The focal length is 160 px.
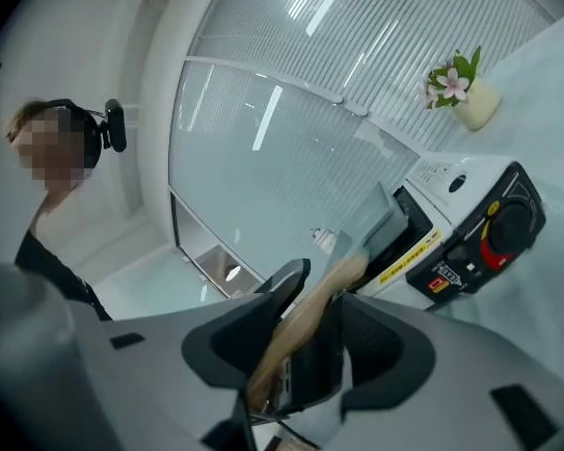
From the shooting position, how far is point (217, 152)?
0.86 meters

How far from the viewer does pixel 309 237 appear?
29.72 inches

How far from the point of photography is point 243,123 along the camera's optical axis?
27.08 inches

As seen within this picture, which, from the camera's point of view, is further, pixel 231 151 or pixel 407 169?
pixel 231 151

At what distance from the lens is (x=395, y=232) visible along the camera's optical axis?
15.8 cm

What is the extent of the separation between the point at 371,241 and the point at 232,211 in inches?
36.74

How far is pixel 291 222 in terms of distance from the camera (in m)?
0.78

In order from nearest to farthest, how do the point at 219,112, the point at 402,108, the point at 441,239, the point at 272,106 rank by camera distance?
the point at 441,239 < the point at 402,108 < the point at 272,106 < the point at 219,112

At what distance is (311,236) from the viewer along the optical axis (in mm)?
745

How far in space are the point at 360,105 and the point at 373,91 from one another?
0.07 metres

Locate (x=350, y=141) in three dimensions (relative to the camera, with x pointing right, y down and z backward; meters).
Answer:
(0.240, -0.302, -0.483)

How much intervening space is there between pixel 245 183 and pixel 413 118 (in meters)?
0.80

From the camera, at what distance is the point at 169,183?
1391 millimetres

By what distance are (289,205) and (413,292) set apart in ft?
2.15

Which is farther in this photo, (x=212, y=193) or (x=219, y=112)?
(x=212, y=193)

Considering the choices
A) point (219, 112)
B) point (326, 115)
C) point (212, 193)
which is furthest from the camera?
point (212, 193)

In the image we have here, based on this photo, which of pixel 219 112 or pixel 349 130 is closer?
pixel 349 130

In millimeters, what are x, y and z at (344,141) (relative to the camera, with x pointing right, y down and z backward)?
(221, -306, -495)

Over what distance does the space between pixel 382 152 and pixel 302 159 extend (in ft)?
1.03

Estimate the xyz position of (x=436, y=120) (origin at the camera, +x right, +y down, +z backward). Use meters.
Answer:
(0.483, -0.339, -0.291)

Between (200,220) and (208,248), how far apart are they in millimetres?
1367

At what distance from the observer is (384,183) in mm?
477

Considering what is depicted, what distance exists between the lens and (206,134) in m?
0.86
